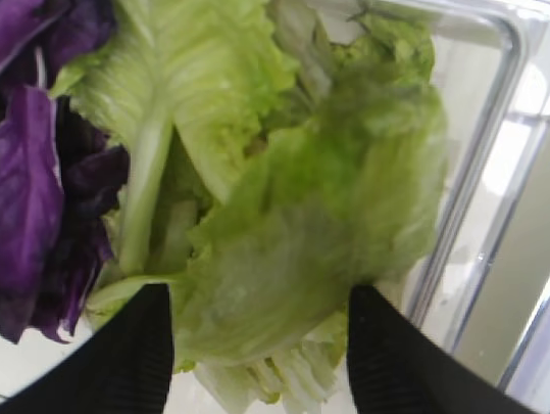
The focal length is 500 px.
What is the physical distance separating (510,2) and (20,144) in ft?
0.46

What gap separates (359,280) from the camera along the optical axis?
0.12 m

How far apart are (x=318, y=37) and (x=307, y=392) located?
10.2 centimetres

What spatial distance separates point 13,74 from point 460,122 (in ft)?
0.41

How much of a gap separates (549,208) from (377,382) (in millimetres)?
95

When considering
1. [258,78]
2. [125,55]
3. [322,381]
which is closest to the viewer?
[258,78]

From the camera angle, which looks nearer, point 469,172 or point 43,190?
point 469,172

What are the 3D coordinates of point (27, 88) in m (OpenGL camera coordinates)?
(-0.066, 0.032, -0.131)

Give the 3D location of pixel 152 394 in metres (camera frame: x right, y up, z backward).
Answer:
(-0.025, -0.038, -0.103)

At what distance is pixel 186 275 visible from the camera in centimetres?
14.1

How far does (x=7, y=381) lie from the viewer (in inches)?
8.11

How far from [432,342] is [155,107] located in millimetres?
85

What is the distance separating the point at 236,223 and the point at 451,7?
6.5cm

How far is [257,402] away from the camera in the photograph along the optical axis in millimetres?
196

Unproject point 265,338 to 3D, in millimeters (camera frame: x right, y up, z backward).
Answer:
(-2, -34, -129)

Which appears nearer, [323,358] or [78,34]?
[78,34]

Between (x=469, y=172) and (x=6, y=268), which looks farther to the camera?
(x=6, y=268)

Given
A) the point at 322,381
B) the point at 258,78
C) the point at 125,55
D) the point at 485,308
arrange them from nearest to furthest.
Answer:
the point at 258,78, the point at 125,55, the point at 322,381, the point at 485,308

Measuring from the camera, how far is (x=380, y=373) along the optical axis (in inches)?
3.75

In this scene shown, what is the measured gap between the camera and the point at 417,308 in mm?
120

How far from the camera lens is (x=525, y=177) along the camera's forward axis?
0.357 ft

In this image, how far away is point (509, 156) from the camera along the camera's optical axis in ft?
0.35

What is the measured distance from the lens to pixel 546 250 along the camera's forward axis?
0.16m
